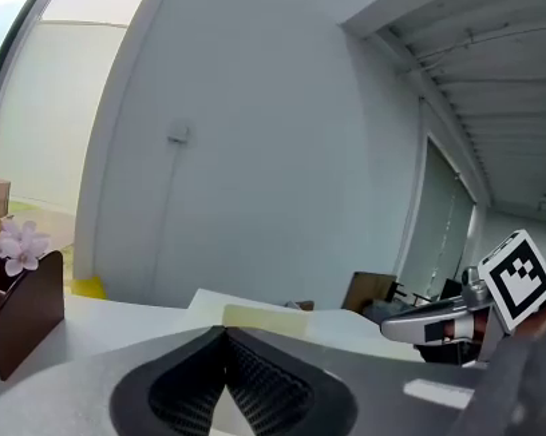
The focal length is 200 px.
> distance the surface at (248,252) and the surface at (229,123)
63.1 centimetres
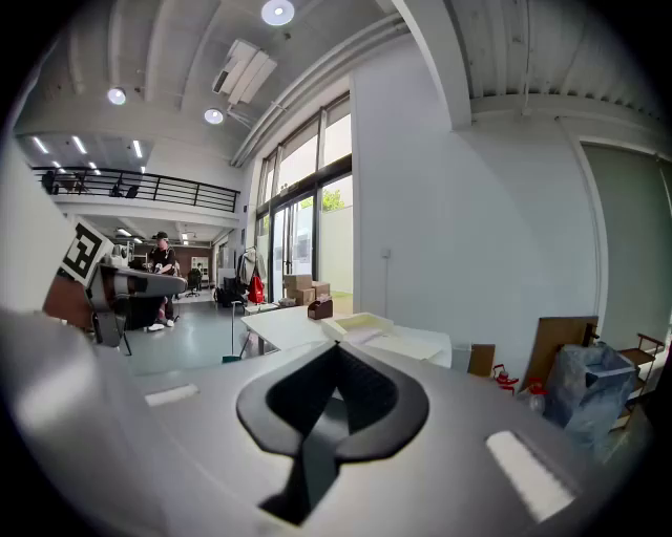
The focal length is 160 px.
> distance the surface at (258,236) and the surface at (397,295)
407.6 centimetres
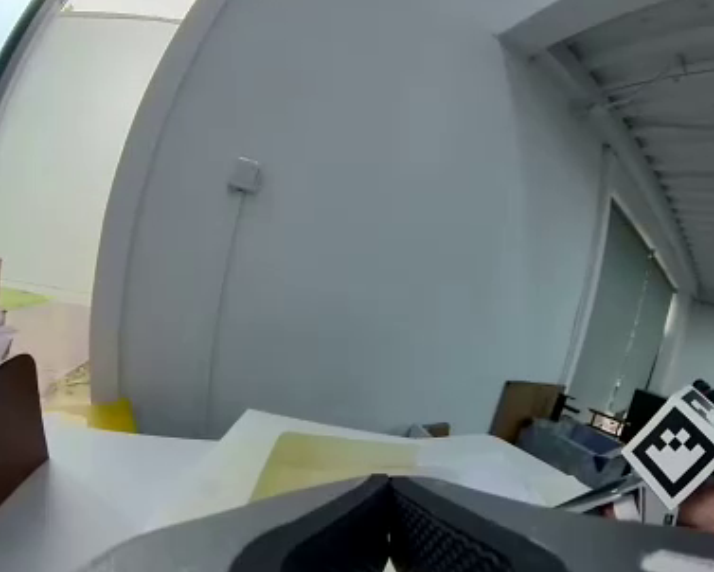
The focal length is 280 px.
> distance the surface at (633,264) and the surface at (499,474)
296.9 centimetres
